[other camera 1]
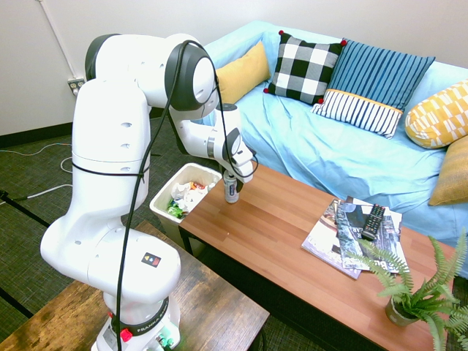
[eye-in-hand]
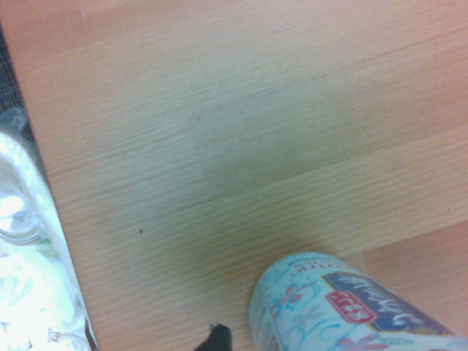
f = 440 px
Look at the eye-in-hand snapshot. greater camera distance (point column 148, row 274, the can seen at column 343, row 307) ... Point column 148, row 274.
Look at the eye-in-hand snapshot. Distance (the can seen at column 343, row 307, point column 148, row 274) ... 102 mm.
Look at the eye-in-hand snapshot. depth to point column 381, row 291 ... 145 mm.
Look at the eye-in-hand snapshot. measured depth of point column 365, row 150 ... 208 mm.
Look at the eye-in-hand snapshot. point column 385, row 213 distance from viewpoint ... 208 mm.
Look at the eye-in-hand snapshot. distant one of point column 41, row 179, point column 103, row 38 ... Point column 41, row 179.
